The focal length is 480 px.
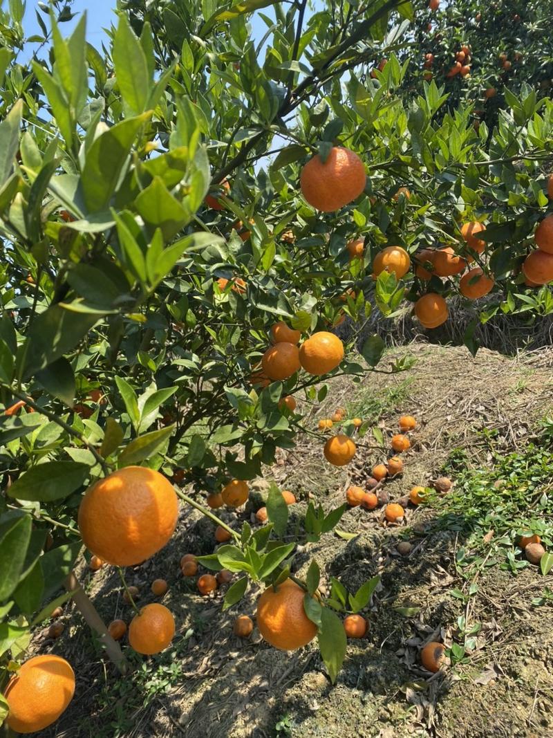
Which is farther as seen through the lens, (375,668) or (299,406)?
(299,406)

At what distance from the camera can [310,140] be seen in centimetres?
136

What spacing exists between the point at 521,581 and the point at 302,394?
8.89 ft

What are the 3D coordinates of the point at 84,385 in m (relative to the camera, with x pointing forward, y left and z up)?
(1.54, 0.61, -0.05)

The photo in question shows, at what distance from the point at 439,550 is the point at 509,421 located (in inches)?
44.6

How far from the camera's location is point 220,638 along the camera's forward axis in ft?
7.54

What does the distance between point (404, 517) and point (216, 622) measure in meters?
1.12

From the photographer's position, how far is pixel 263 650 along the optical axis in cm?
216

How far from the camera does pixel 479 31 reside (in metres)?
6.21

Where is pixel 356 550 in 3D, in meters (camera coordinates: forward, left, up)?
(2.40, -0.40, -0.90)

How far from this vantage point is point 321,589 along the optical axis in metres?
2.33

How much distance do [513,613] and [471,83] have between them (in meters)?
6.18

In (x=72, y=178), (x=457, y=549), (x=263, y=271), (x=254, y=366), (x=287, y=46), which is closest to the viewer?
(x=72, y=178)

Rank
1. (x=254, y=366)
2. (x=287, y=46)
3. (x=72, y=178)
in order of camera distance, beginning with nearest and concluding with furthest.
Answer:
(x=72, y=178) < (x=287, y=46) < (x=254, y=366)

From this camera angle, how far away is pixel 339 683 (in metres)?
1.89

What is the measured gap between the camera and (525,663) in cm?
170

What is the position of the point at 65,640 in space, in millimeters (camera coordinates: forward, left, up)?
(2547, 1113, -1432)

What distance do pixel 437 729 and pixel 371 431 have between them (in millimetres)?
2123

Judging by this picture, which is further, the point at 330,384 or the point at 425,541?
the point at 330,384

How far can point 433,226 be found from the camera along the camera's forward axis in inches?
59.1

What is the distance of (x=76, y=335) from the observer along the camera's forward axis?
2.03 ft

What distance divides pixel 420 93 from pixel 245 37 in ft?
20.3

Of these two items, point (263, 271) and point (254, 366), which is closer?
point (263, 271)
